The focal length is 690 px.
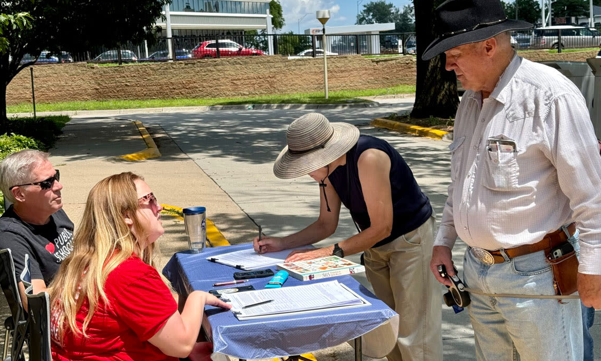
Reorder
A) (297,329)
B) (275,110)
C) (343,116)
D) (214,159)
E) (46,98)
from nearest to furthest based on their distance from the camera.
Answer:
(297,329)
(214,159)
(343,116)
(275,110)
(46,98)

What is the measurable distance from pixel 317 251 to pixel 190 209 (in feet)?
2.68

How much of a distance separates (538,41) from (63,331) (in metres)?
37.8

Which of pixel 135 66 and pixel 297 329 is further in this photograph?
pixel 135 66

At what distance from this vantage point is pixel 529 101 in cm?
250

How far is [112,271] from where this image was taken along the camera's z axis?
2668mm

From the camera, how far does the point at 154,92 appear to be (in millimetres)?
30931

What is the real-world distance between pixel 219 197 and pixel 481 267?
674 cm

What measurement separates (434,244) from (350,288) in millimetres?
430

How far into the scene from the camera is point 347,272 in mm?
3221

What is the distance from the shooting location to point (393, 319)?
2.88 m

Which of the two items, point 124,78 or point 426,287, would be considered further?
point 124,78

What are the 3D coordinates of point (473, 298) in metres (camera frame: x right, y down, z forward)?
(0.72, 0.49, 2.85)

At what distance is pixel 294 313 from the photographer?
278 cm

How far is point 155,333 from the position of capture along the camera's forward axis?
2.64 metres

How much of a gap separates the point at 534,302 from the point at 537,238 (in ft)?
0.84

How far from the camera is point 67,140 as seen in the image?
53.1ft

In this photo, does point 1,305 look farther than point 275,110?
No

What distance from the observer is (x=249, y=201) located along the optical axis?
8927 mm

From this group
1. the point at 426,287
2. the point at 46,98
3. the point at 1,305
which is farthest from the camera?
the point at 46,98

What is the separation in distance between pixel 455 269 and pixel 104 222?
152cm

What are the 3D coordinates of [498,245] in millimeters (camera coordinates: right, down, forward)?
(747, 243, 2586)

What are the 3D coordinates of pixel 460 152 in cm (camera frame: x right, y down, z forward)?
(67, -12, 286)
